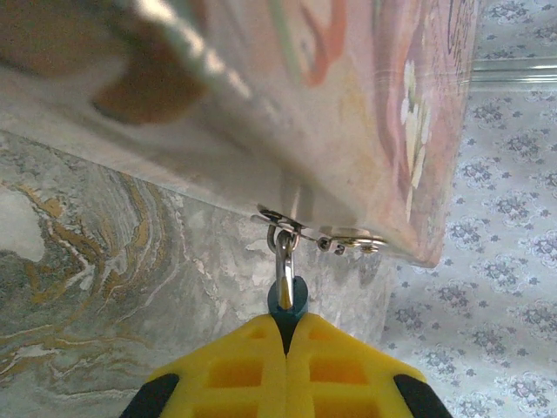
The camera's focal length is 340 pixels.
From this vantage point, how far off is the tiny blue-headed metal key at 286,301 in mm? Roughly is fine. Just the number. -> 84
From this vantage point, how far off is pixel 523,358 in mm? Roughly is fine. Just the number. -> 508
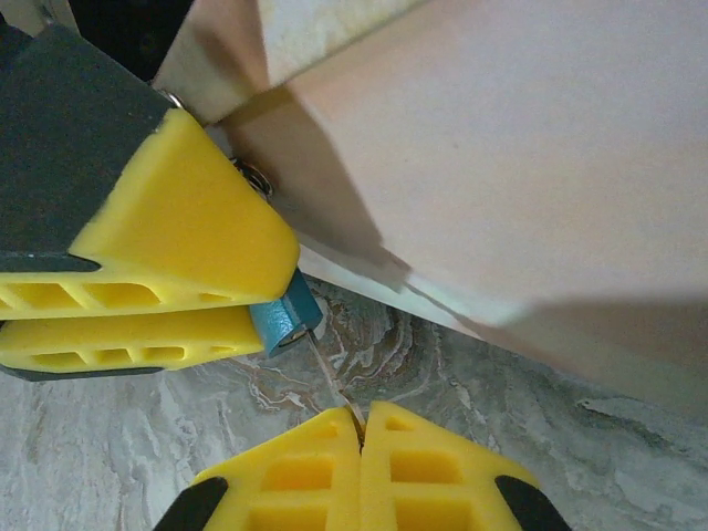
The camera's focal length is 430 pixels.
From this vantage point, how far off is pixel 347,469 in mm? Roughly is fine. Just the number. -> 66
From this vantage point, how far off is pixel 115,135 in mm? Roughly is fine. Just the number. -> 62
